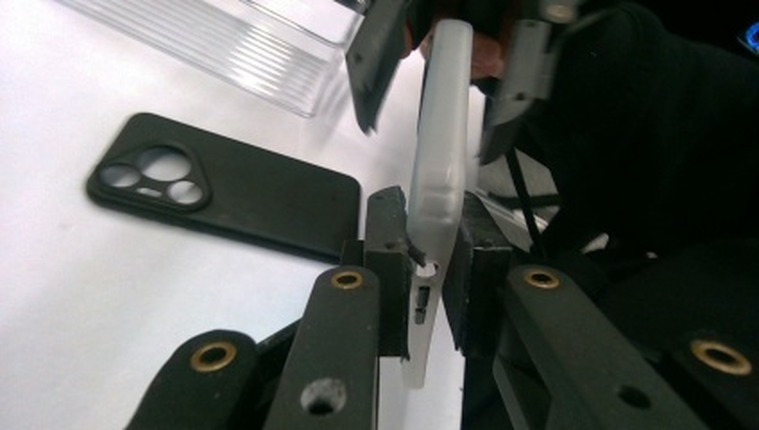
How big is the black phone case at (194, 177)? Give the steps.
Physical size ≈ 15.9 cm
Endpoints: (106, 154), (357, 221)
Size in pixels = √((357 - 106)² + (221 - 154)²) = 260 px
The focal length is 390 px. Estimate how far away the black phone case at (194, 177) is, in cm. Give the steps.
Depth = focal length · physical size / size in pixels = 390 · 15.9 / 260 = 23.9 cm
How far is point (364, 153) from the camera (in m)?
0.33
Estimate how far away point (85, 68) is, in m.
0.27
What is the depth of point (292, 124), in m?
0.32
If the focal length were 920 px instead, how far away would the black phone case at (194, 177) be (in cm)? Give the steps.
Depth = focal length · physical size / size in pixels = 920 · 15.9 / 260 = 56.3 cm
